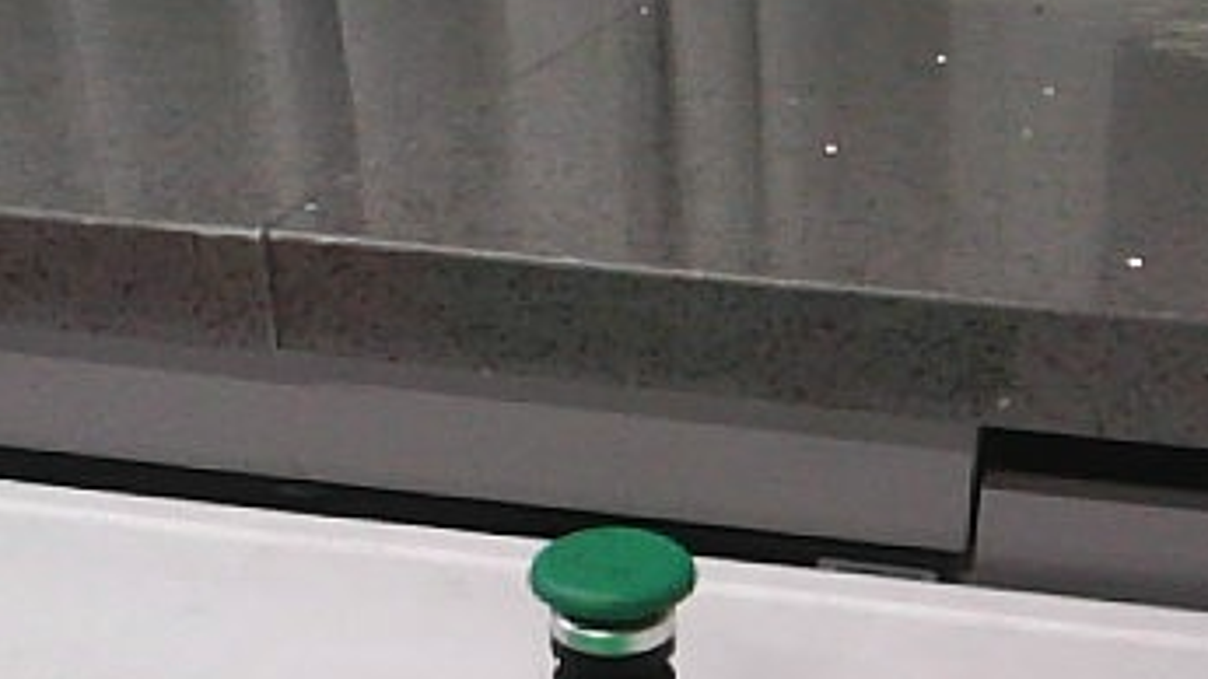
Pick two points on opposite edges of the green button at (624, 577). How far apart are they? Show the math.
Actual size: about 3.7 cm
Edges: (530, 577), (695, 577)
Apparent size = 695 - 530 = 165 px
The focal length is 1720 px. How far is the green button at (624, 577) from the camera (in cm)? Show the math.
Distance from the camera = focal length * actual size / apparent size = 1720 * 3.7 / 165 = 38.6 cm
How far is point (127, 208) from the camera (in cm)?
55.3
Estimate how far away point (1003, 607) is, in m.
0.542
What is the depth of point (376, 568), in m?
0.551
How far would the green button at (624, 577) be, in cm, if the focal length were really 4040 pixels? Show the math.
Distance from the camera = focal length * actual size / apparent size = 4040 * 3.7 / 165 = 90.6 cm
